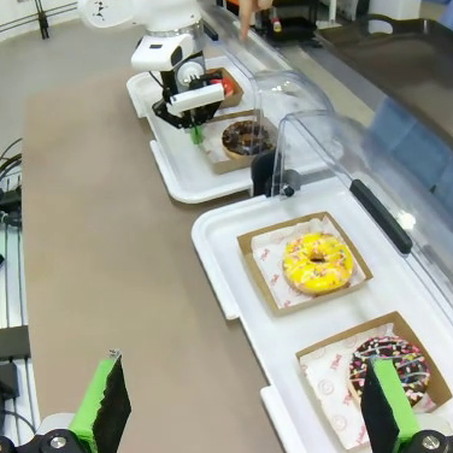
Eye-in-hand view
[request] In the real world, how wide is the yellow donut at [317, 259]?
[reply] 90 millimetres.
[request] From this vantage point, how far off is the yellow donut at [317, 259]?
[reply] 560 millimetres.
